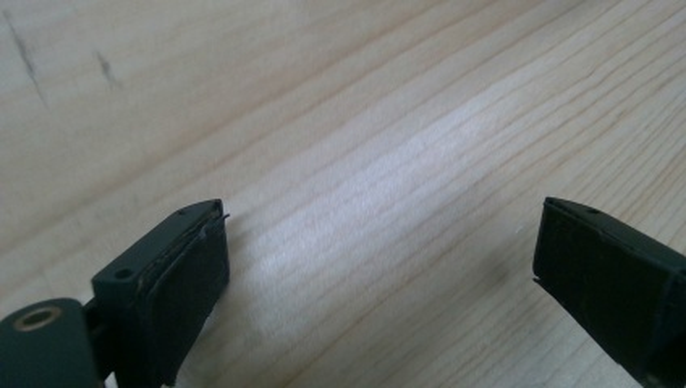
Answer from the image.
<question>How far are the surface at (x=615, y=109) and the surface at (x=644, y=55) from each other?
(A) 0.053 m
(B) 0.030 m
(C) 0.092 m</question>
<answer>B</answer>
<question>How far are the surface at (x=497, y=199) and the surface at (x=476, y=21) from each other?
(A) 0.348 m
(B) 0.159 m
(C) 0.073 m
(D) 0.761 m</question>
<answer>C</answer>
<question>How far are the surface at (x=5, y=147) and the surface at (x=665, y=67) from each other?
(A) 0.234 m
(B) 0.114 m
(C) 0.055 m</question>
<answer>A</answer>
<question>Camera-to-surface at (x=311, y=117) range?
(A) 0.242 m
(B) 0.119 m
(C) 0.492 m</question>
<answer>B</answer>
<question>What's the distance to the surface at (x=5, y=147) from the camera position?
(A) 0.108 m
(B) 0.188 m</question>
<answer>A</answer>
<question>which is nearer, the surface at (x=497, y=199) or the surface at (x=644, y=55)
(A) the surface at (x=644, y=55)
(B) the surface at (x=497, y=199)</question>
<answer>B</answer>
